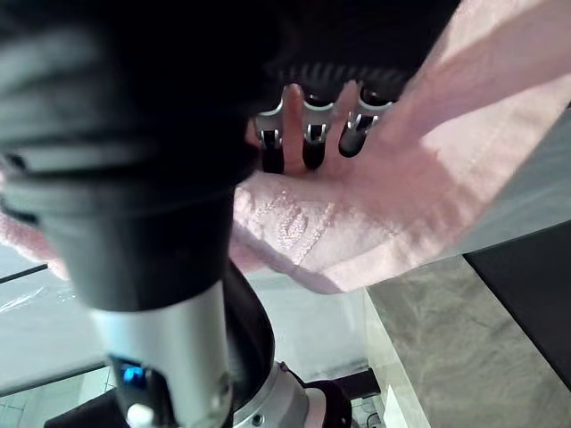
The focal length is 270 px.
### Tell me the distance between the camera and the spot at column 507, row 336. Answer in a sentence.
The depth is 33.4cm.

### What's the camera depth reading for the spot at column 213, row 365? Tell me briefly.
About 7.1cm from the camera.

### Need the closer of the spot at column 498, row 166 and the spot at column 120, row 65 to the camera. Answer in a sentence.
The nearer one is the spot at column 120, row 65.

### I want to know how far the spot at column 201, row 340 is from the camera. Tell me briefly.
6.5cm or so.

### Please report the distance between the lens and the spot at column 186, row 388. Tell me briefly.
6.7cm from the camera.

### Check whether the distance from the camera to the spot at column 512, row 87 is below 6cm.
No.

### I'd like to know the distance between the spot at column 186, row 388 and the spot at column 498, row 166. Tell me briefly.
roughly 14.1cm

